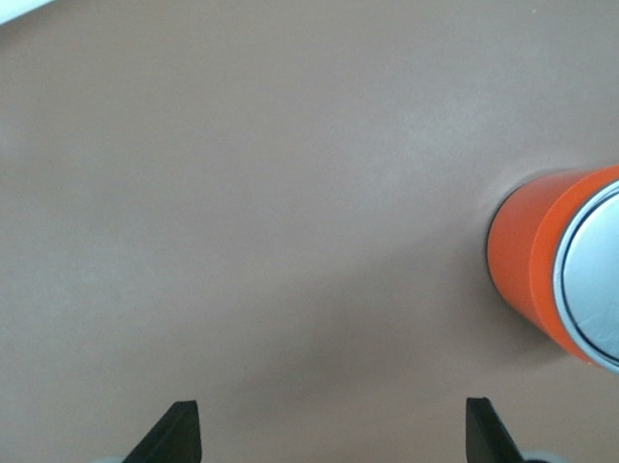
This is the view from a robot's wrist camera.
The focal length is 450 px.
Which direction and how far sideways to align the fingertips with the can at <613, 257>? Measure in centimetres.

right 21.1

How much farther forward along the gripper's pointing direction is the can at <613, 257> than the fingertips? Measure in centimetres.

19.4

